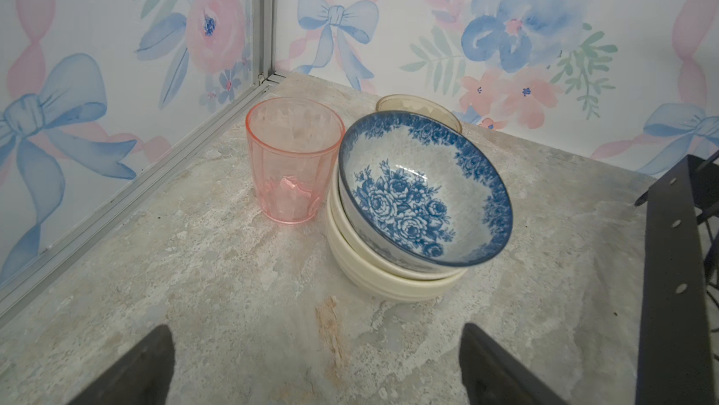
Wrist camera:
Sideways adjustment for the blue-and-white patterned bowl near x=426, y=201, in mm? right by 90
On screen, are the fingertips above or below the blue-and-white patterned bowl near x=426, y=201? below
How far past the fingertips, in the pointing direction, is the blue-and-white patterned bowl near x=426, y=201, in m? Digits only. 0.136
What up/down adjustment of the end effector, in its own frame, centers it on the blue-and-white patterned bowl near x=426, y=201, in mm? down by 35
